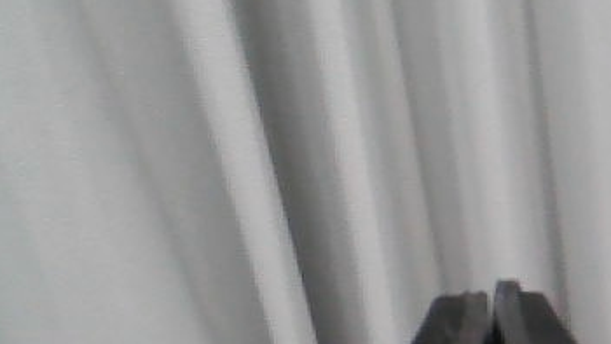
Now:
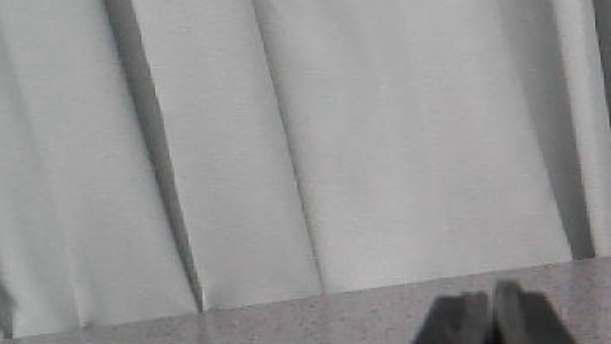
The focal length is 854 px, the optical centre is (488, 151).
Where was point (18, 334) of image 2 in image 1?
out of view
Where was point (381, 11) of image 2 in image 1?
[46, 335]
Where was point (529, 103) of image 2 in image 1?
out of view
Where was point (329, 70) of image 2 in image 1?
out of view
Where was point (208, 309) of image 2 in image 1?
out of view
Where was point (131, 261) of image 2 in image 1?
out of view
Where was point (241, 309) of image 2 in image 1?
out of view
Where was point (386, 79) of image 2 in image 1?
out of view
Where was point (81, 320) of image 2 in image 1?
out of view
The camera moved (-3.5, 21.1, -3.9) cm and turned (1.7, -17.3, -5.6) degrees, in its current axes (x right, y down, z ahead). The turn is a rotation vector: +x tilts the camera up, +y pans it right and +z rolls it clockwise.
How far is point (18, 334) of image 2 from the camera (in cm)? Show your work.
Match in image 1: out of view, so can't triangulate
Depth by eye ≈ 63.6 cm
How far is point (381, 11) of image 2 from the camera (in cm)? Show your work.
Match in image 1: (46, 335)
Lens distortion: small
Without the rotation = (46, 335) rotated by (-1.7, 17.3, 5.6) degrees = (320, 314)
Disparity in y = 314 − 11 = 303 px
Pixels from centre = 314 − 151 = 163 px
Depth = (focal length × move down − pixels from centre × move ahead) / disparity = (854 × 21.1 − 163 × (-3.9)) / 303 = (18019.4 − (-635.7)) / 303 = 18655.1 / 303 = 61.6 cm
